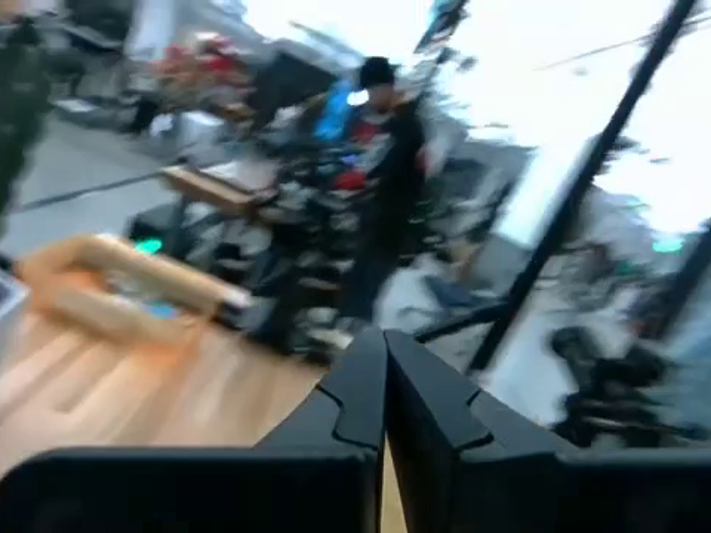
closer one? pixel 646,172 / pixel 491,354 Pixel 491,354
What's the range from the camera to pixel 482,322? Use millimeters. Roughly 846 mm
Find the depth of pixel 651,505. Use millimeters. Roughly 36 mm
